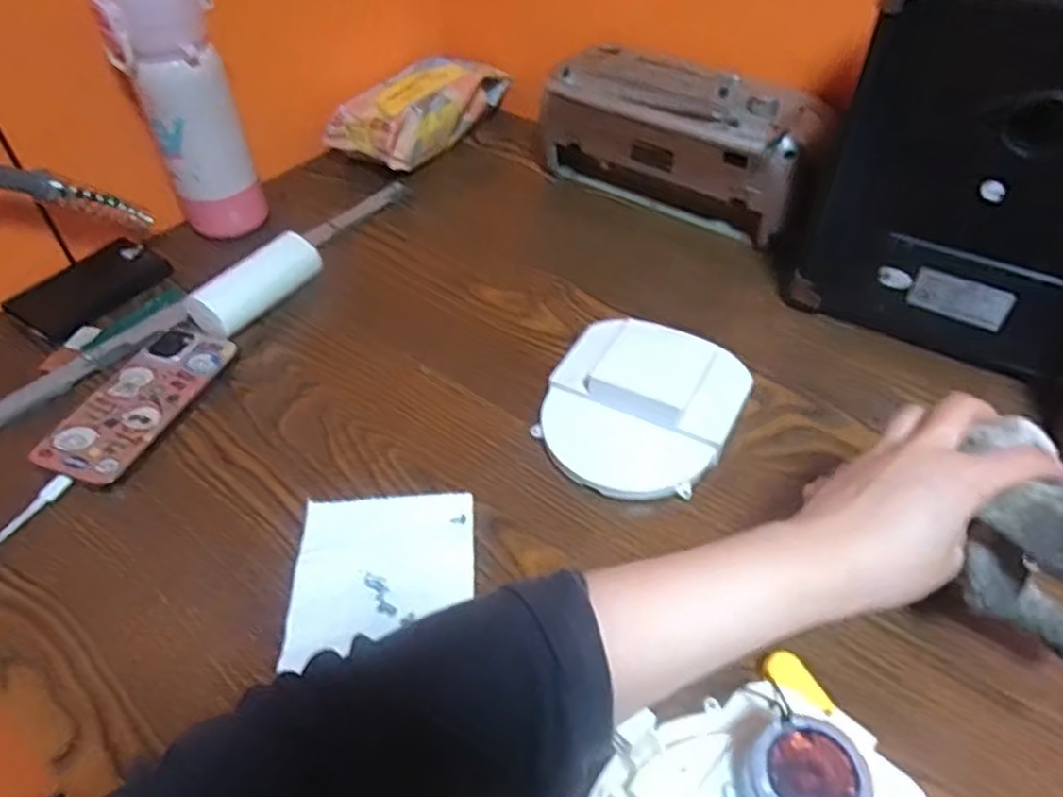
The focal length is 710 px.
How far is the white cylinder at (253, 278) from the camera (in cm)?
57.3
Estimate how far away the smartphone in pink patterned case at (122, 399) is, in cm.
51.6
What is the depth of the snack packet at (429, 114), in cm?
75.0
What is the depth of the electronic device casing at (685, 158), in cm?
64.1
